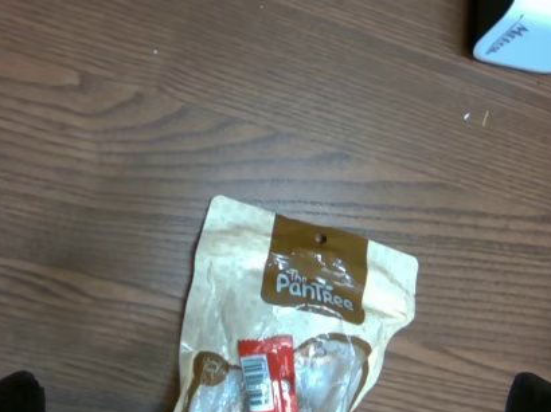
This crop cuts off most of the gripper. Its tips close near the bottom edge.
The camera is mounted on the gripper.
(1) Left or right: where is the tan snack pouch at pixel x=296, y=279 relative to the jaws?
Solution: Right
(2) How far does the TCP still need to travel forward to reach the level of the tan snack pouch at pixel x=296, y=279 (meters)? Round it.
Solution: Approx. 0.17 meters
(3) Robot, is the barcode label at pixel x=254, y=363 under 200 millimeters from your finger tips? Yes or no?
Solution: Yes
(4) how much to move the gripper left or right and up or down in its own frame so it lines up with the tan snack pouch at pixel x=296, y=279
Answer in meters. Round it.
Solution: 0.02 meters to the right and 0.07 meters down
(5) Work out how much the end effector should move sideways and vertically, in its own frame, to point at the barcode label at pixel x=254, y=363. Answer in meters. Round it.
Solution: 0.01 meters to the left and 0.11 meters down
